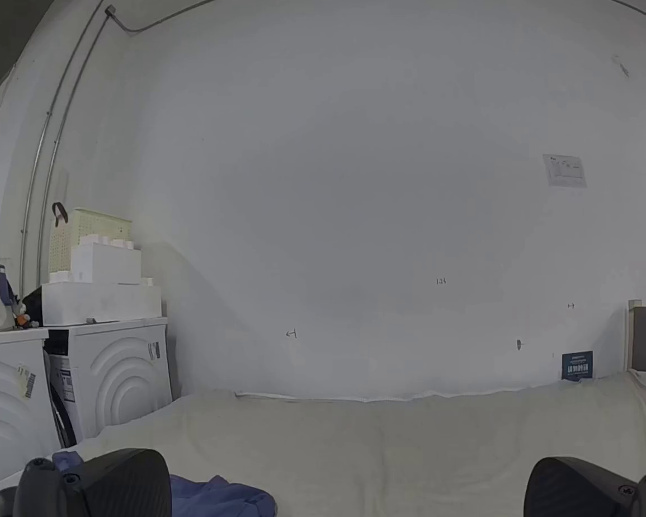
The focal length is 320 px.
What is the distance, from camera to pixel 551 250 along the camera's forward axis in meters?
1.155

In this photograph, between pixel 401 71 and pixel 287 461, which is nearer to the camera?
pixel 287 461

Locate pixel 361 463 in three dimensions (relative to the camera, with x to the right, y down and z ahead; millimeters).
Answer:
(79, 455, 603)

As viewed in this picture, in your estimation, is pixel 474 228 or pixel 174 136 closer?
pixel 474 228

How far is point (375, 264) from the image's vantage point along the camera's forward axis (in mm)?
1309

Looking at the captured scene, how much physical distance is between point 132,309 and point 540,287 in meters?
1.756

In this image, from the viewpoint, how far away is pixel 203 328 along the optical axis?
143.9 cm

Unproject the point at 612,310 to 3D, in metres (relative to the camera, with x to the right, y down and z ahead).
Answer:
(1.334, 0.185, 1.043)

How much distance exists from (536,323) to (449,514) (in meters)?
1.039

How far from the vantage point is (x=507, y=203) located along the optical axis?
122.7 cm

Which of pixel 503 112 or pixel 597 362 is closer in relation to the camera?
pixel 597 362

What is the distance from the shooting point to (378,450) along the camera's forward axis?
2.177 feet

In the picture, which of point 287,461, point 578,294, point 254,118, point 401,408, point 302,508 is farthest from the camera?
point 254,118

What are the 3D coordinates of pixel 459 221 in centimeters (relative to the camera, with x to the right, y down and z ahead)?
(57.2, -17.1, 126.2)

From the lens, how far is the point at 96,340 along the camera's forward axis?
0.929 metres

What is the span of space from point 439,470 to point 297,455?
33.9 centimetres

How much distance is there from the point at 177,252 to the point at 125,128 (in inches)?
41.12

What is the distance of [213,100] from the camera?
162.0 cm

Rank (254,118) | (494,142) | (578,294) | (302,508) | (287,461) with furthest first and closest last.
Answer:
(254,118) > (494,142) > (578,294) > (287,461) > (302,508)

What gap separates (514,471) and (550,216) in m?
1.148

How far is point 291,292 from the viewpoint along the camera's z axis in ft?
4.489

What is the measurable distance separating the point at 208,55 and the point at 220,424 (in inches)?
79.84

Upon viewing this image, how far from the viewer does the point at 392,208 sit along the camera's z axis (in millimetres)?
1328
